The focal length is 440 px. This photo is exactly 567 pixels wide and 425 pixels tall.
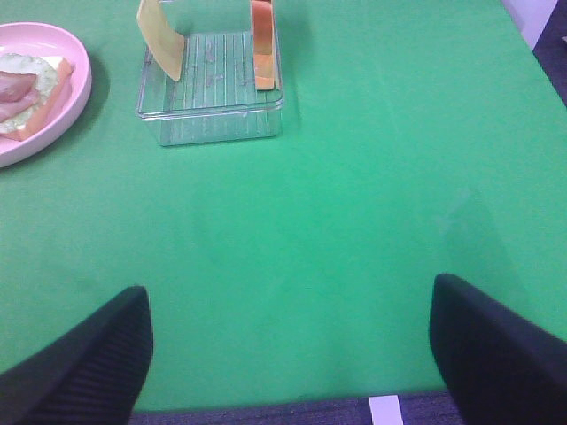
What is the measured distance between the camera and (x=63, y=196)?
0.410 metres

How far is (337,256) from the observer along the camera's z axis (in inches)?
14.24

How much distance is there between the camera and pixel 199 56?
1.679ft

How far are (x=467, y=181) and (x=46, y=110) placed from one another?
412 mm

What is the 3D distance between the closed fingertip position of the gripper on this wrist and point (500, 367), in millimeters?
53

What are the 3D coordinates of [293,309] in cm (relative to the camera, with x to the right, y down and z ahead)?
(0.8, 8.7, 33.9)

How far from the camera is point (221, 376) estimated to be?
1.035ft

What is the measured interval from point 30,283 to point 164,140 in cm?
16.7

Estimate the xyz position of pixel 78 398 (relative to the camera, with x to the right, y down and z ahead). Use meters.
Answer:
(-0.036, 0.036, 0.079)

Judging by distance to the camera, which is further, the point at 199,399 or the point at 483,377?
the point at 199,399

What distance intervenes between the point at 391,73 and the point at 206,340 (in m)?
0.332

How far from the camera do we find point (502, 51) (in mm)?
490

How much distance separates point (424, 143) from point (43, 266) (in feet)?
1.161

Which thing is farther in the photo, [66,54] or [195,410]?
[66,54]

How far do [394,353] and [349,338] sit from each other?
1.29 inches

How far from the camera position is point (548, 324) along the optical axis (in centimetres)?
32.3

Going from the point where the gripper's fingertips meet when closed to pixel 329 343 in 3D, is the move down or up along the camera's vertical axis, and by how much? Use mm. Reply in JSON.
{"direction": "down", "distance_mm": 76}

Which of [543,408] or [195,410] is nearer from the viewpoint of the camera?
[543,408]

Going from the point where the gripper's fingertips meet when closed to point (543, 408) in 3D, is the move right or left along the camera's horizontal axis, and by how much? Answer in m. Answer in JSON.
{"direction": "right", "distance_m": 0.043}

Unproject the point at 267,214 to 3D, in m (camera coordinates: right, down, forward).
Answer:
(-0.015, 0.016, 0.388)

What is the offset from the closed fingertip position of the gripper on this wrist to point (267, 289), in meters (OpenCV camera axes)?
(-0.013, 0.042, 0.229)

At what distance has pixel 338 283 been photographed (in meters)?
0.349

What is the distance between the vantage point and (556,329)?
0.320m

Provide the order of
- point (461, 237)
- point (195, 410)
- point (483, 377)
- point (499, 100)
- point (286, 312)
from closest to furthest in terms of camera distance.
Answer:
point (483, 377) < point (195, 410) < point (286, 312) < point (461, 237) < point (499, 100)

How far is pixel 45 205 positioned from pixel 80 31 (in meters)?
0.258

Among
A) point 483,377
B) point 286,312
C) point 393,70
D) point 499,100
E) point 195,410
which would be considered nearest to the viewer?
point 483,377

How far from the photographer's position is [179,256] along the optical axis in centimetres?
36.9
